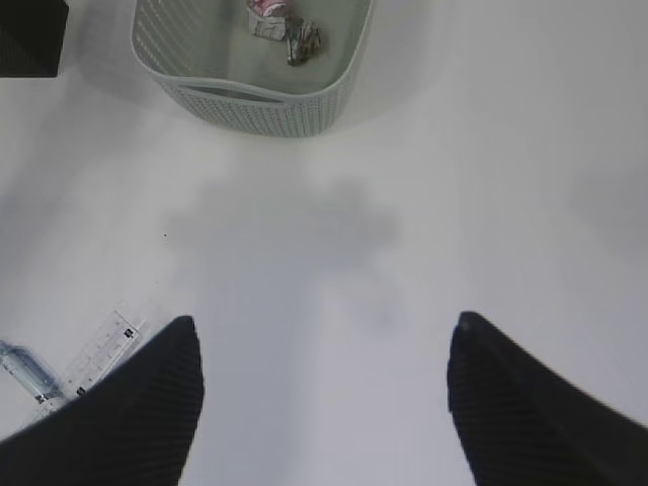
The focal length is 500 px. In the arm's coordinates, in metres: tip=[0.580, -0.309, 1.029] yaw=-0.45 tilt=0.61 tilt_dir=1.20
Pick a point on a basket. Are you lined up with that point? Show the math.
Basket: pixel (206, 32)
Going straight down, the gripper lands at: (334, 319)
Error right in the picture ≈ -0.104 m
Error up in the picture ≈ 0.238 m
Picture right, in the arm's axes = (cos(yaw), sin(yaw)) = (cos(-0.45), sin(-0.45)) = (0.900, -0.435)
Picture up, in the arm's axes = (-sin(yaw), cos(yaw)) = (0.435, 0.900)
Move = error right × picture right + error up × picture up = -0.104 × (0.900, -0.435) + 0.238 × (0.435, 0.900) = (0.010, 0.259) m
Goal = tip + move = (0.580, -0.309) + (0.010, 0.259) = (0.590, -0.050) m
Distance to move = √(0.010² + 0.259²) = 0.259 m
Lined up (within 0.02 m)? 0.259 ≥ 0.02, so no
